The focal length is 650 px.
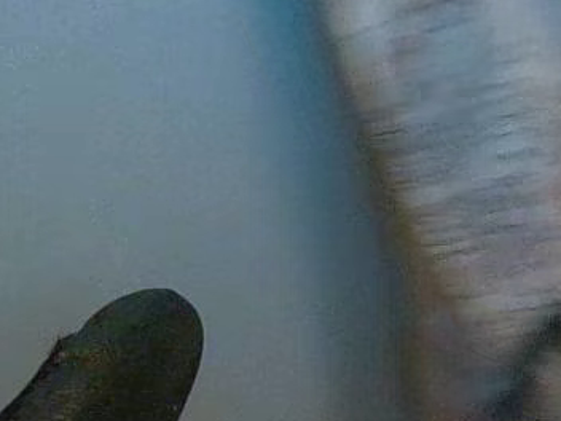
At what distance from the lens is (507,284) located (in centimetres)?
46.4

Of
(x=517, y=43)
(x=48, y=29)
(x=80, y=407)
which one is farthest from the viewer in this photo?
(x=48, y=29)

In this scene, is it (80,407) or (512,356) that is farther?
(512,356)

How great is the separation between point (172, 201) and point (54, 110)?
0.398 feet

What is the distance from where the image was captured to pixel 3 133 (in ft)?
1.846

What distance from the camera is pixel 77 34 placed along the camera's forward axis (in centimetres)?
54.1

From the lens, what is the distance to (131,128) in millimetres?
578

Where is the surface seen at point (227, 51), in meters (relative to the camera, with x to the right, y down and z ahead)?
(-0.042, -0.127, 0.557)

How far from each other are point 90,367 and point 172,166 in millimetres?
530

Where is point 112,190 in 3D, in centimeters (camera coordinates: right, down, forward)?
(-14.6, -1.6, 59.7)

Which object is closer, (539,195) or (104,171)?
(539,195)

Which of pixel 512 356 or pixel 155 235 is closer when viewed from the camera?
pixel 512 356

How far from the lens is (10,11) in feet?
1.729

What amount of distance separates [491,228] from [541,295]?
6.3 cm

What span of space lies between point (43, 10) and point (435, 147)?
0.312 m

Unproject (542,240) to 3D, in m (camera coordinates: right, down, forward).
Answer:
(0.190, 0.021, 0.459)

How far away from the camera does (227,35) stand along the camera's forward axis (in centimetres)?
55.1

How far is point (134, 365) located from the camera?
3.04 inches

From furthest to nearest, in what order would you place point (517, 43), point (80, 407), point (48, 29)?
1. point (48, 29)
2. point (517, 43)
3. point (80, 407)

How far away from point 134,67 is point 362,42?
19.4cm

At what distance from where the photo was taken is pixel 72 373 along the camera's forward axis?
0.240ft

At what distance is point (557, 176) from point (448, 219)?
0.081 metres

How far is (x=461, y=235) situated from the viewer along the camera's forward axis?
0.466m
